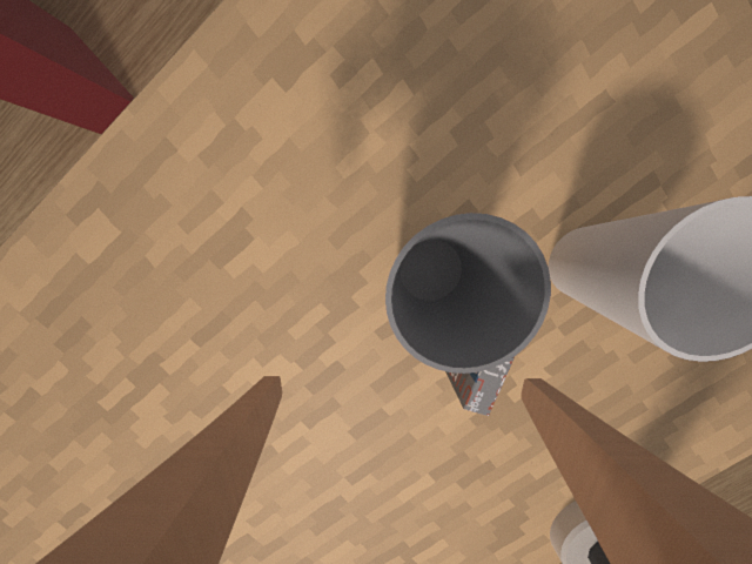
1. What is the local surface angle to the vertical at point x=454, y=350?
8°.
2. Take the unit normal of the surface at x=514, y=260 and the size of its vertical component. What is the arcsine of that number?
8°.
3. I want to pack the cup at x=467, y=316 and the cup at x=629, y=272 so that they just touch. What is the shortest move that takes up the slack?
4.7 cm.
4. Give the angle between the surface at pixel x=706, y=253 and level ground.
82°.
